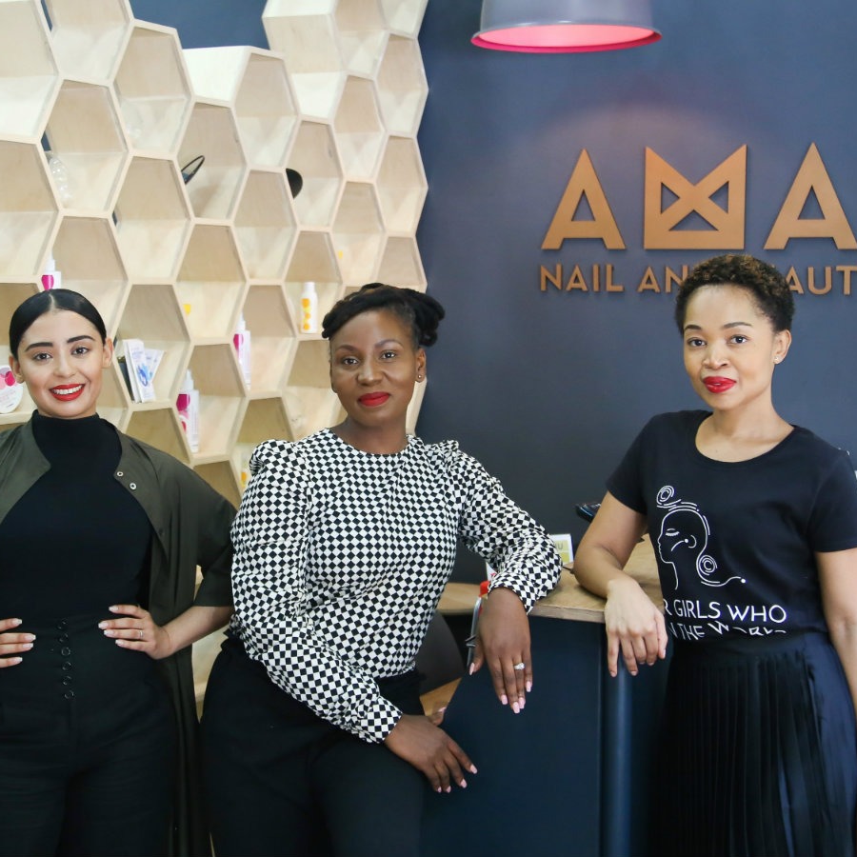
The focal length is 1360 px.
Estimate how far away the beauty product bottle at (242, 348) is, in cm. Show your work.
Endpoints: (242, 317), (242, 382)
Physical size ≈ 17.9 cm
Size in the image = 382 - 317 = 65 px
Depth = focal length × physical size / size in the image = 1360 × 17.9 / 65 = 374.5 cm
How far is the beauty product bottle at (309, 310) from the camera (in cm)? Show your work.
Endpoints: (309, 281), (309, 333)
Physical size ≈ 15.2 cm
Size in the image = 333 - 281 = 52 px
Depth = focal length × physical size / size in the image = 1360 × 15.2 / 52 = 397.5 cm
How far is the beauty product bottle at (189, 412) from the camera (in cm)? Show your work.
Endpoints: (189, 369), (190, 451)
Physical size ≈ 21.2 cm
Size in the image = √((190 - 189)² + (451 - 369)²) = 82 px
Depth = focal length × physical size / size in the image = 1360 × 21.2 / 82 = 351.6 cm
